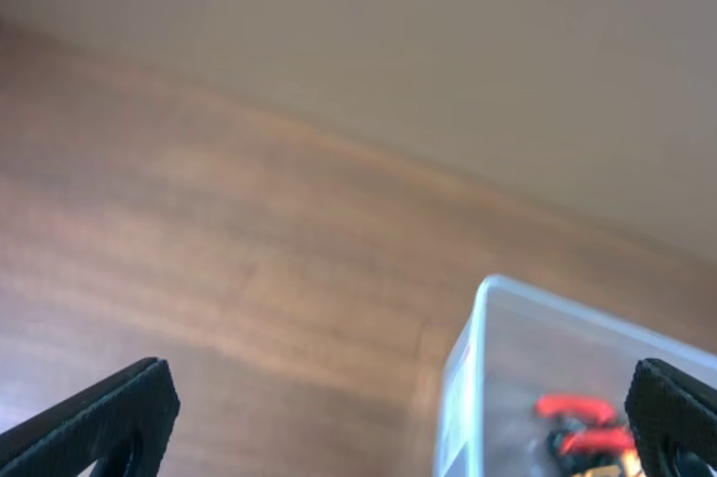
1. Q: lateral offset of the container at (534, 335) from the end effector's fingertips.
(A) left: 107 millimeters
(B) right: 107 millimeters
B
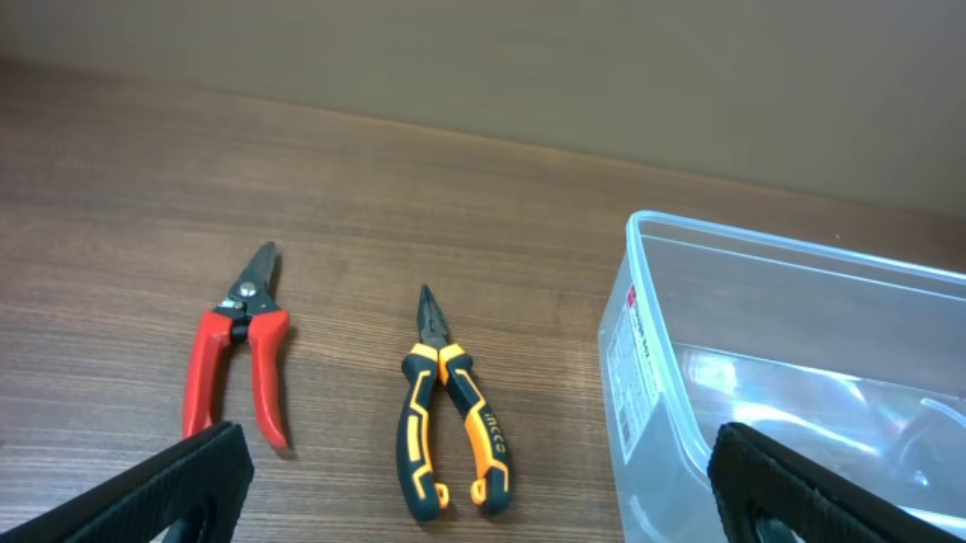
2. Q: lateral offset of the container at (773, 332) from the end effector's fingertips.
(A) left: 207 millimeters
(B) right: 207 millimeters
B
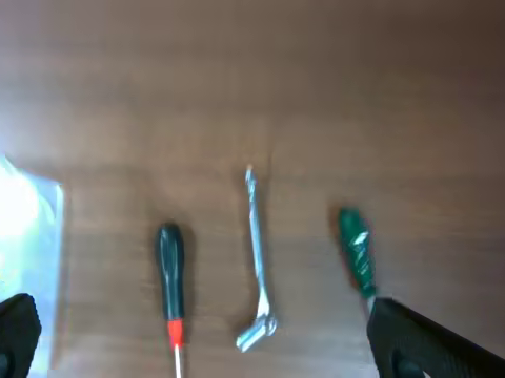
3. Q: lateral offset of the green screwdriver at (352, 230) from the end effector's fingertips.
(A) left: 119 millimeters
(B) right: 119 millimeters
B
